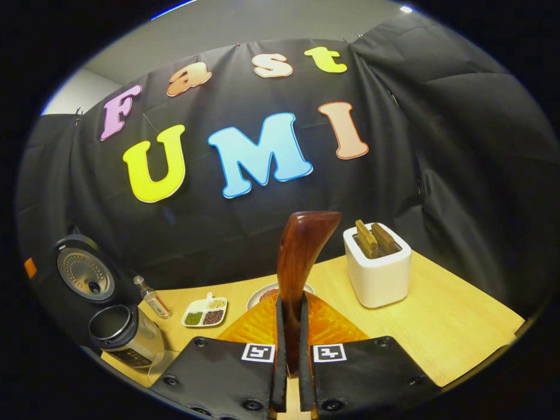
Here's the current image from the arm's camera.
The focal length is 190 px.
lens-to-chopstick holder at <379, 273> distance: 30.1 cm
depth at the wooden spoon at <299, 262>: 10.3 cm
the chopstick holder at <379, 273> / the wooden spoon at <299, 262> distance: 28.4 cm
